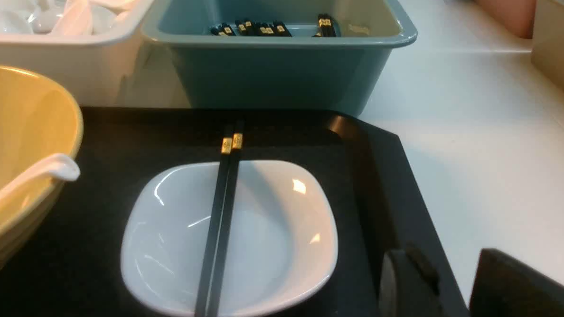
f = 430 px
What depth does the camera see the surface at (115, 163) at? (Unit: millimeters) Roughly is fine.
360
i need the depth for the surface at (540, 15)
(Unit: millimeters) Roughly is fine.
487
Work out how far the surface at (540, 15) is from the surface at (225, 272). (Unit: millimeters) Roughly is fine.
457
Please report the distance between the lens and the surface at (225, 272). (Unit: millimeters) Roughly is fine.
269
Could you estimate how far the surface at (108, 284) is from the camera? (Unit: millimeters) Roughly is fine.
268
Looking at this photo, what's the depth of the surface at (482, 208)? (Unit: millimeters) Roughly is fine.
329
